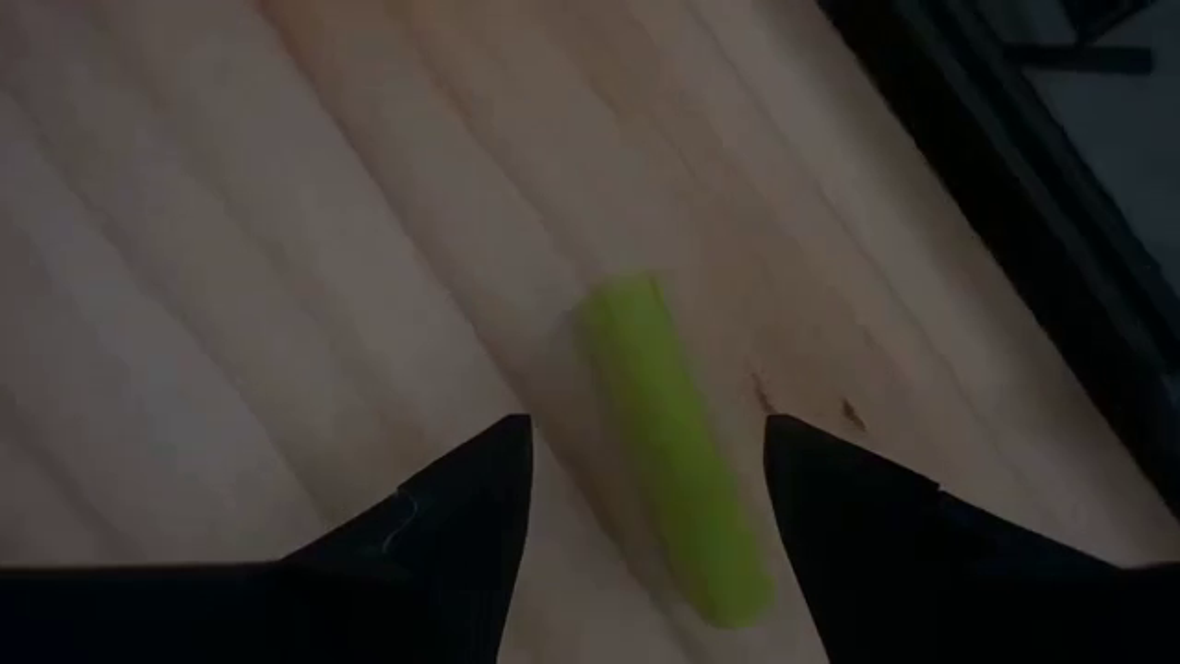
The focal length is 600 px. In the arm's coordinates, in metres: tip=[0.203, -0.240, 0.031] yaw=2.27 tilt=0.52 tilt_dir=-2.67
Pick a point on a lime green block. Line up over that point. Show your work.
Lime green block: pixel (624, 320)
Going straight down, the gripper lands at: (613, 432)
Gap right in the image ≈ 0.000 m
Gap up in the image ≈ 0.026 m
Image right, in the arm's axes = (cos(yaw), sin(yaw)) = (cos(2.27), sin(2.27)) = (-0.644, 0.765)
Image up, in the arm's axes = (-sin(yaw), cos(yaw)) = (-0.765, -0.644)
Move = gap right × image right + gap up × image up = 0.000 × (-0.644, 0.765) + 0.026 × (-0.765, -0.644) = (-0.020, -0.017) m
Target = tip + move = (0.203, -0.240) + (-0.020, -0.017) = (0.183, -0.257) m
Distance to move = √((-0.020)² + (-0.017)²) = 0.026 m
Lined up to begin with (within 0.02 m)? 0.026 ≥ 0.02, so no
